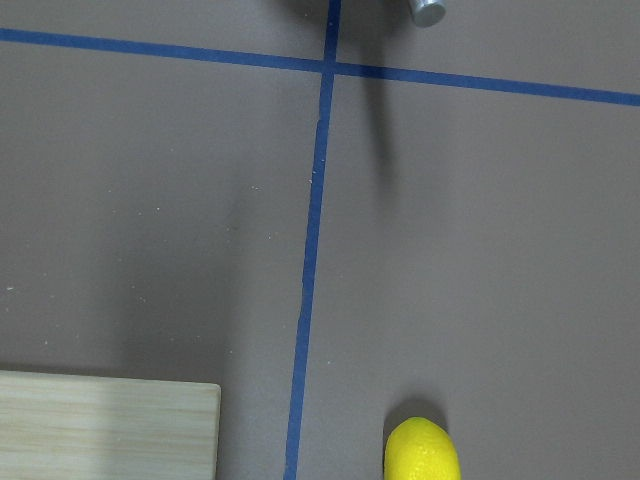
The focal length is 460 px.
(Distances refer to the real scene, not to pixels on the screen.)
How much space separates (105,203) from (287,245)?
5.87 inches

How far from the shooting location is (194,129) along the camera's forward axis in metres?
0.375

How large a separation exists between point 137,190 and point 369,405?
254mm

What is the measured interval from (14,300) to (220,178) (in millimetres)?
188

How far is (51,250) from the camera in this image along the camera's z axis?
1.203ft

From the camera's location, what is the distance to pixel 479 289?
0.378 metres

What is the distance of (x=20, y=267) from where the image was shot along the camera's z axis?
0.365 meters

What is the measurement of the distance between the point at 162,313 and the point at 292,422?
0.442 ft

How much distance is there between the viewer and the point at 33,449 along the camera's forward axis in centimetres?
34.5

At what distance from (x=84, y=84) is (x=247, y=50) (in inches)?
5.29

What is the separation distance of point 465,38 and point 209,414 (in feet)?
1.206

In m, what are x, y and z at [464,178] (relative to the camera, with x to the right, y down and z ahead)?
(0.118, -0.050, 0.382)

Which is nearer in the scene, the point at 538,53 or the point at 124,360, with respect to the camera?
the point at 124,360

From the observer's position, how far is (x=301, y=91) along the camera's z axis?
0.380m

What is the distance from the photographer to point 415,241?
14.87 inches

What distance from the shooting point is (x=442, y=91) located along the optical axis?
15.13 inches

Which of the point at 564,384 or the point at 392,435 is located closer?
the point at 392,435

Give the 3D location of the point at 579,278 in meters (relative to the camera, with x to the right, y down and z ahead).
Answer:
(0.213, 0.033, 0.382)

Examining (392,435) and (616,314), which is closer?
(392,435)

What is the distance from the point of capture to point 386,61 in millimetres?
384

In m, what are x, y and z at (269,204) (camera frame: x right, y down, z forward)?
(-0.042, -0.028, 0.375)
